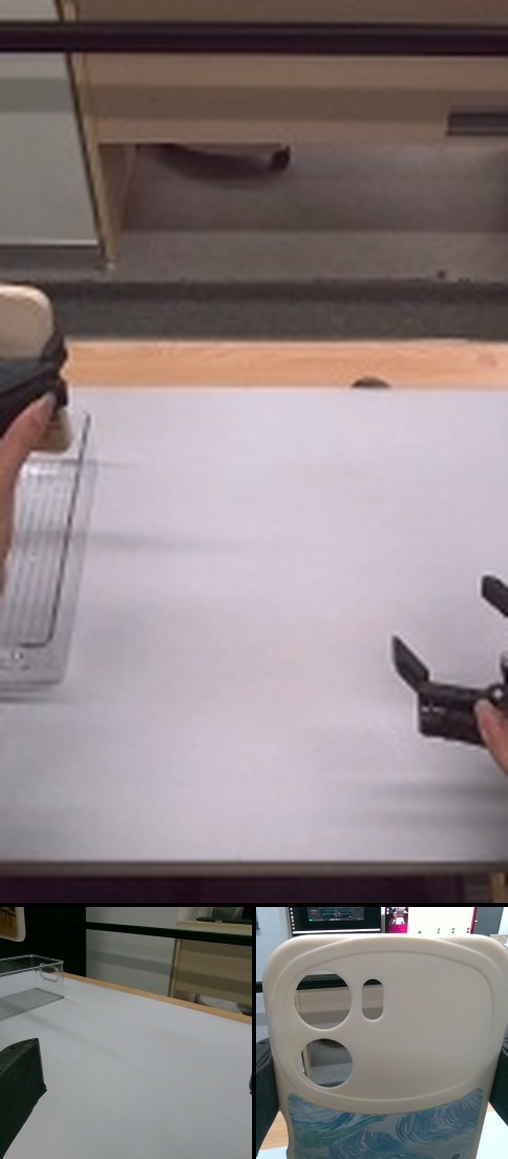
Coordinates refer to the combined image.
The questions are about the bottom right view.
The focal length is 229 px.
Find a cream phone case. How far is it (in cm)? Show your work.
Pixel: (409, 1037)
Edges: (271, 1046), (501, 1046)
Size in pixels = 501 - 271 = 230 px
Physical size: about 7.7 cm
Depth = focal length * physical size / size in pixels = 229 * 7.7 / 230 = 7.7 cm
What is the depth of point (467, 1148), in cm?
8.5
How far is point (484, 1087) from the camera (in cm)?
8.0
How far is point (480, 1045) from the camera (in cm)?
7.5
